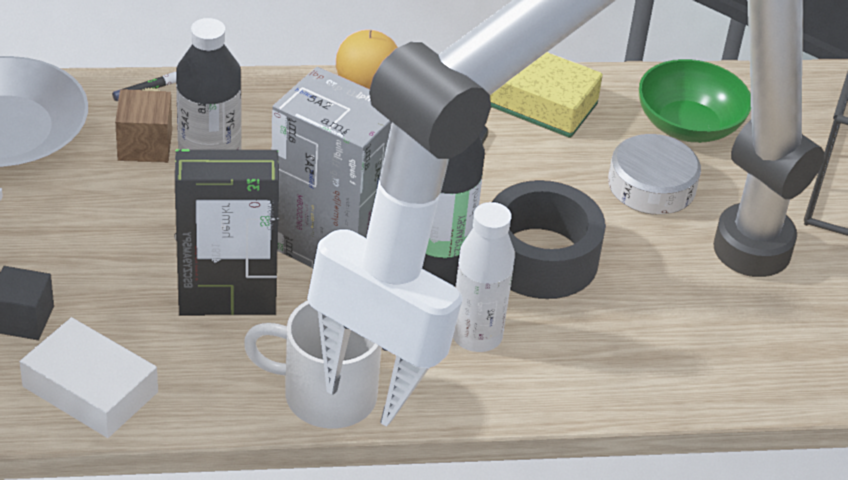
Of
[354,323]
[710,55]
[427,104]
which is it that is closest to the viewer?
[427,104]

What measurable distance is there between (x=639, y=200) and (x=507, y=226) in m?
0.255

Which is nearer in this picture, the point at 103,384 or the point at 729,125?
the point at 103,384

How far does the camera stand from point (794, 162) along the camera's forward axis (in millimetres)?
1594

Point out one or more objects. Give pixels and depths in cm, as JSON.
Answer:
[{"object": "can", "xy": [654, 174], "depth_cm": 173.2}, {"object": "sponge", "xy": [551, 94], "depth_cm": 180.1}]

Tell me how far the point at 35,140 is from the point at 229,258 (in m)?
0.302

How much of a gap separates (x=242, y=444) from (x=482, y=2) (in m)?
1.942

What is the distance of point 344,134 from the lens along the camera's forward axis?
153.8 centimetres

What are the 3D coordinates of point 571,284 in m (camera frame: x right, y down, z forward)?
(0.132, 0.040, 1.646)

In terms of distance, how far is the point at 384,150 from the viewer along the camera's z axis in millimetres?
1571

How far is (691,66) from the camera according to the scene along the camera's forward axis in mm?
1864

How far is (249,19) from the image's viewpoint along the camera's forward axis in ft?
10.665

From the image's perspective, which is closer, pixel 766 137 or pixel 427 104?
pixel 427 104

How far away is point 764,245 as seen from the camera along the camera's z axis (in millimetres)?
1672

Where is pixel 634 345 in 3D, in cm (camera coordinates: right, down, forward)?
(18.5, 9.3, 161.8)

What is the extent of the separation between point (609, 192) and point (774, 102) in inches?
10.30

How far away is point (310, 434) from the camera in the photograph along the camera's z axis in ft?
4.981

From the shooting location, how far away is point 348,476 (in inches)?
99.24
